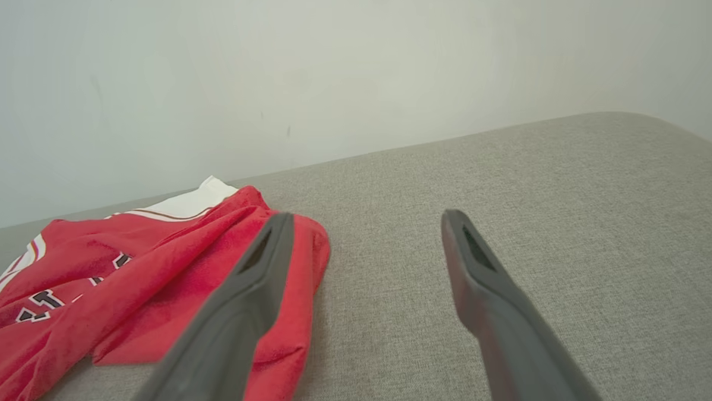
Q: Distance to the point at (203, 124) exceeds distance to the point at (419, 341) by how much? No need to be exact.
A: 388 mm.
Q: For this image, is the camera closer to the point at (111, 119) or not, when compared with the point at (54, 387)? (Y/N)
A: N
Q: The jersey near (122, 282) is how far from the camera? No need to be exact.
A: Somewhere near 258 mm.
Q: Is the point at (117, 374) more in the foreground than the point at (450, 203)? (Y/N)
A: Y
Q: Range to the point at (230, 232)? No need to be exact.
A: Roughly 285 mm.
